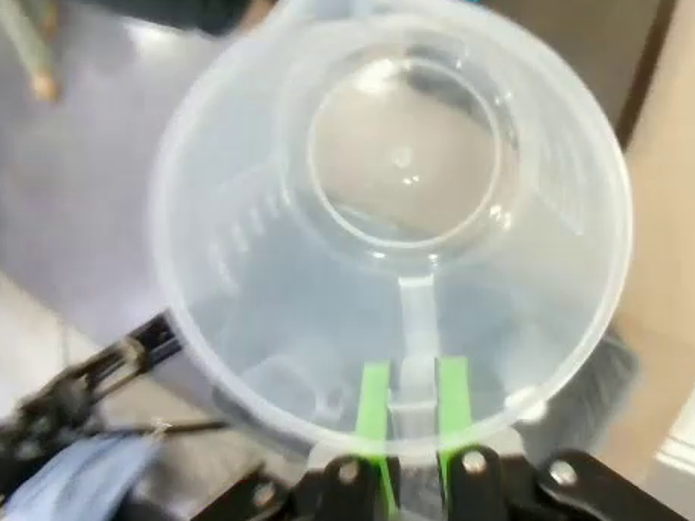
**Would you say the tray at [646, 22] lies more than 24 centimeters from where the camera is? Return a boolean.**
True

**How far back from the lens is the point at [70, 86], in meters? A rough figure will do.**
1.98 meters

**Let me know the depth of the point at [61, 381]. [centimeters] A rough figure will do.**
113 centimeters

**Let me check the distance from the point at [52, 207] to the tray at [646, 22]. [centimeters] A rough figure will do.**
227 centimeters

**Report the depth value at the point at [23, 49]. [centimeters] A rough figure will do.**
181 centimeters

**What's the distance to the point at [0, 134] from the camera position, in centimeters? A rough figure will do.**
218 centimeters

